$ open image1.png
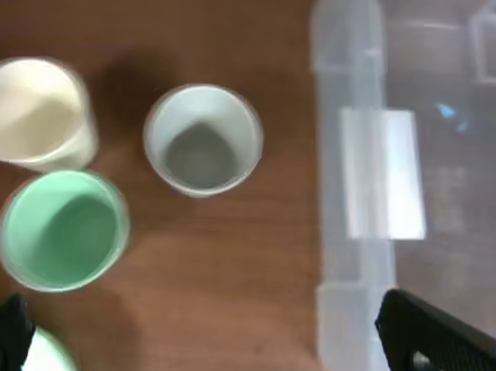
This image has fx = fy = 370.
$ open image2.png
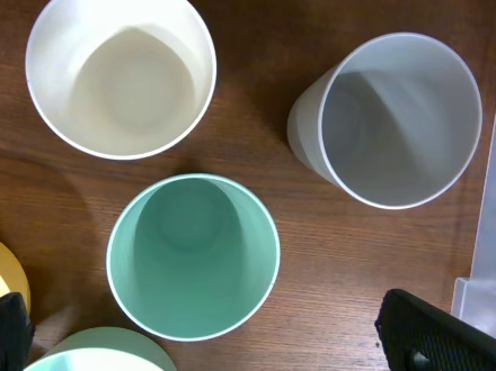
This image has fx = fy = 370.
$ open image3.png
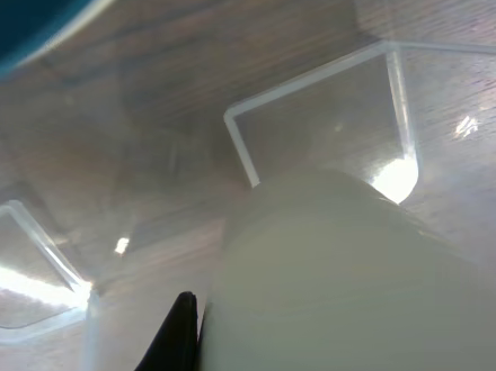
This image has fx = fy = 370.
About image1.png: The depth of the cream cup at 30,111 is 28.4 centimeters.
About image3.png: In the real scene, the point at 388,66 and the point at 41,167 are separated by 15.0 centimeters, point to point.
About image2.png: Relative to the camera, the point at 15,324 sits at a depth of 8.2 centimeters.
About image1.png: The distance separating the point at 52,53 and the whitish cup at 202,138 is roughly 17.0 centimeters.
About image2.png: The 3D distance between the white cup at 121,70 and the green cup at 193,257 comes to 12.9 centimeters.
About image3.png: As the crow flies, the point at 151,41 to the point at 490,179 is 16.9 centimeters.
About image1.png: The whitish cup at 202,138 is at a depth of 33.1 centimeters.
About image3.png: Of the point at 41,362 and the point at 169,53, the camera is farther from the point at 41,362.
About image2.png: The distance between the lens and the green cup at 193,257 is 24.0 centimeters.
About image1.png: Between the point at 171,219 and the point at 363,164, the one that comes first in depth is the point at 363,164.
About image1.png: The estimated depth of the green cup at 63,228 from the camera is 29.4 centimeters.
